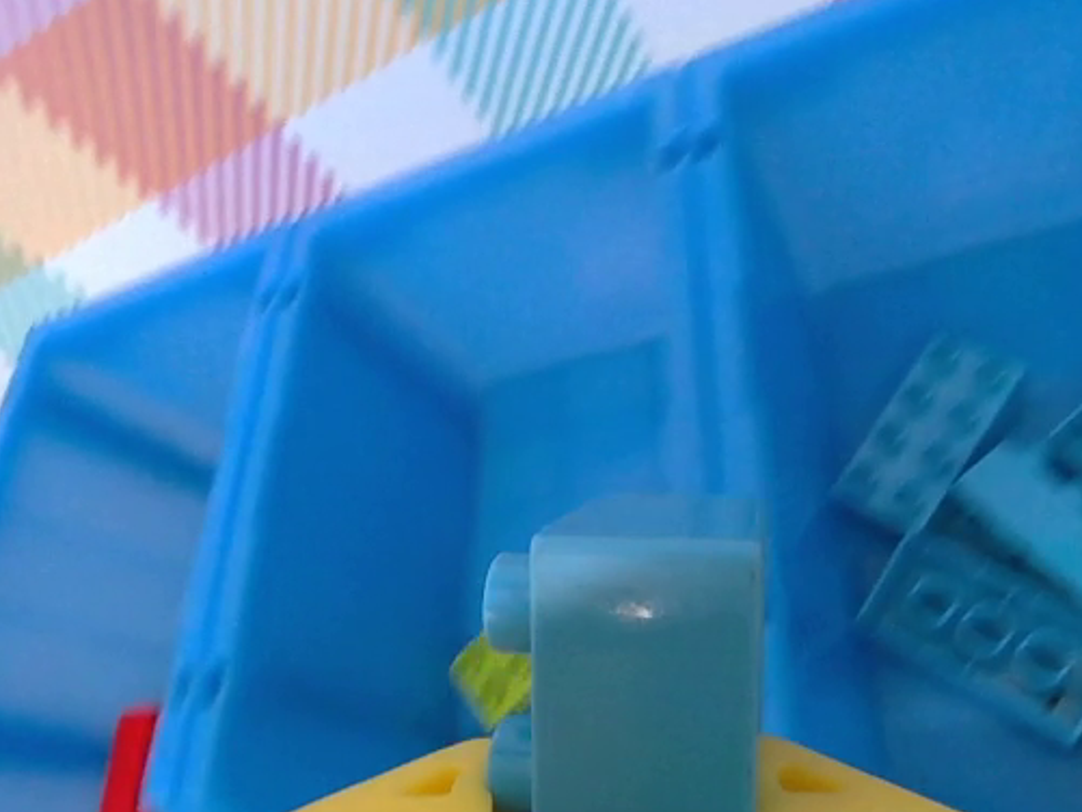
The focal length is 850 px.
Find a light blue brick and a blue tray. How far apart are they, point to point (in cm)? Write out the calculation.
Light blue brick: at (644, 767), depth ≈ 6.8 cm
Blue tray: at (899, 141), depth ≈ 26.6 cm
Difference in the image plane ≈ 15.5 cm
Depth difference = 26.6 - 6.8 = 19.8 cm
Total distance = √(difference in the image plane² + depth difference²) = √(15.5² + 19.8²) = 25.1 cm
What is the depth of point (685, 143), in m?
0.241
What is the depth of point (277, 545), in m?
0.257
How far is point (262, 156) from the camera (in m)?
0.432
